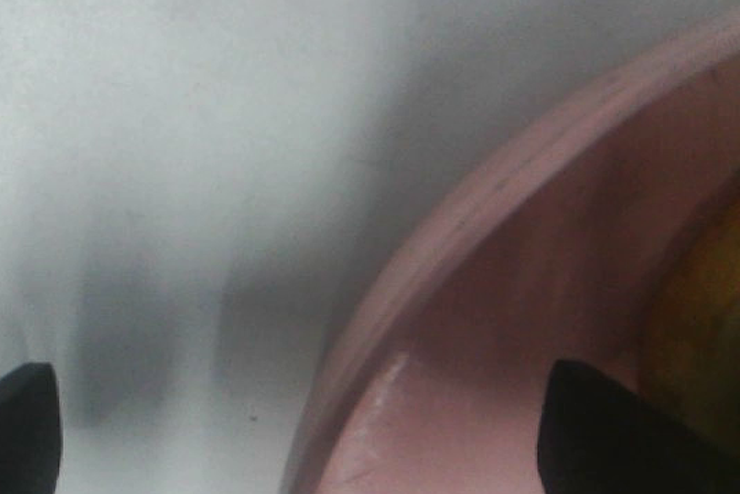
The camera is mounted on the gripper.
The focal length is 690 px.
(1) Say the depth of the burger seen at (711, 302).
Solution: 11.3 cm
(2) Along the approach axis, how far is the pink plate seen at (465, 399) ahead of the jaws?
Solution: 0.7 cm
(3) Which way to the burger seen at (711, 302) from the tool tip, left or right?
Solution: right
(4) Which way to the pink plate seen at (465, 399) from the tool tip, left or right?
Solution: right
